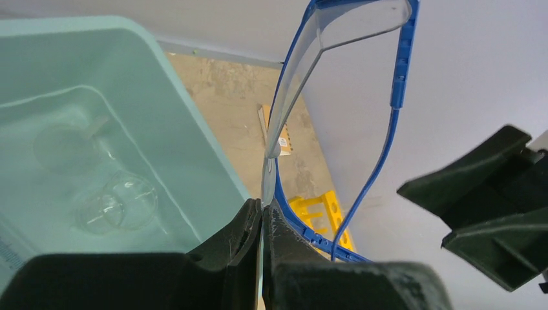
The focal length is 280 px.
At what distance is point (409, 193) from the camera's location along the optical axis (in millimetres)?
224

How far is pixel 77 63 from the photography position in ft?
0.82

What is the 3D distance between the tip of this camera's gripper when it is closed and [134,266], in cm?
11.7

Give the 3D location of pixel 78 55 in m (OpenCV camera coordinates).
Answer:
(-0.175, -0.089, 0.241)

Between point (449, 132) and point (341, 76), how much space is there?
0.30 metres

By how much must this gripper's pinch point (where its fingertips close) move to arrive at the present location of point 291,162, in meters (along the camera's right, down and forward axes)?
(0.038, -0.014, 0.505)

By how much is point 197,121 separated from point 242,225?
19.7cm

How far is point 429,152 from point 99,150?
0.66 meters

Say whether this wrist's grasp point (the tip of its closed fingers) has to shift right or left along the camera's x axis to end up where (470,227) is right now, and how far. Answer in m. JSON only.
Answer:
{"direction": "right", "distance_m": 0.133}

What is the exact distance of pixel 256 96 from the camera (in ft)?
2.04

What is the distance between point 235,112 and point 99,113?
265 mm

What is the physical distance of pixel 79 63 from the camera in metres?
0.25

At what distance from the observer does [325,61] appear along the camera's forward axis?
76.7 cm

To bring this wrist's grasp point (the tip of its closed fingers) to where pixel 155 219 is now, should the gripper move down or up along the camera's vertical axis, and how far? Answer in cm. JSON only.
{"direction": "down", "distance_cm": 5.5}

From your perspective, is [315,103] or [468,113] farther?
[315,103]

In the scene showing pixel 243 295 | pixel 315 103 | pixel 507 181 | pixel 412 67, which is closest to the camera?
pixel 243 295

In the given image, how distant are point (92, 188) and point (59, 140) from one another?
62 millimetres

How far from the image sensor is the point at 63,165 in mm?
296

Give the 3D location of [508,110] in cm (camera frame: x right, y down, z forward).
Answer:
(47.8, -9.8, 56.8)

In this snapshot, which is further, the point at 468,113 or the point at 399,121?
the point at 399,121

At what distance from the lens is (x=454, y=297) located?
68.2 centimetres

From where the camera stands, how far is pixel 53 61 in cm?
22.8

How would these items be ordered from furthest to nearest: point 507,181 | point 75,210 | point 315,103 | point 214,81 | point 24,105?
1. point 315,103
2. point 214,81
3. point 75,210
4. point 24,105
5. point 507,181

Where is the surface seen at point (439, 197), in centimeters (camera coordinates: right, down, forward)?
(13.8, 3.5, 23.7)

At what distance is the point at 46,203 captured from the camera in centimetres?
27.6

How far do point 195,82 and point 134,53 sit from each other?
23.0 cm

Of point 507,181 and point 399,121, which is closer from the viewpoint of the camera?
point 507,181
